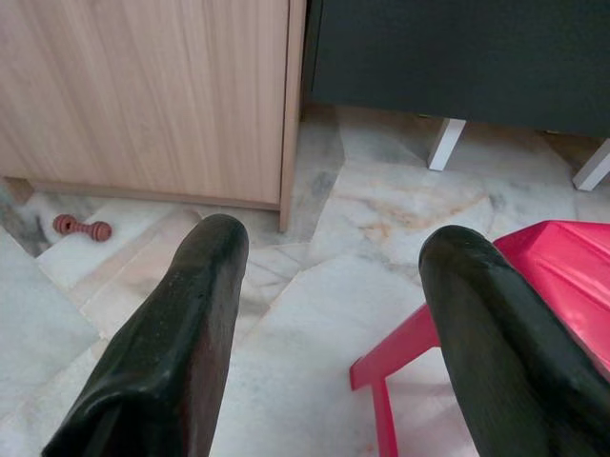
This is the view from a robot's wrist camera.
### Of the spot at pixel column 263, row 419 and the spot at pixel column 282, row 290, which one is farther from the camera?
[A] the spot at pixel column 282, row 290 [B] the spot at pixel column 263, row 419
[A]

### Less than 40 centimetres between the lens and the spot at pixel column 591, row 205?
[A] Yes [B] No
[B]

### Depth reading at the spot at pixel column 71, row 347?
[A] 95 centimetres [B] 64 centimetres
[B]

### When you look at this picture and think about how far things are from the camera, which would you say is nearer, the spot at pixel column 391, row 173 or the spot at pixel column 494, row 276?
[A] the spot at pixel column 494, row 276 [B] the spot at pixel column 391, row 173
[A]

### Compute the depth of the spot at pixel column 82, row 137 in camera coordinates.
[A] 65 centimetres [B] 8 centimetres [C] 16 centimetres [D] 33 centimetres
[A]

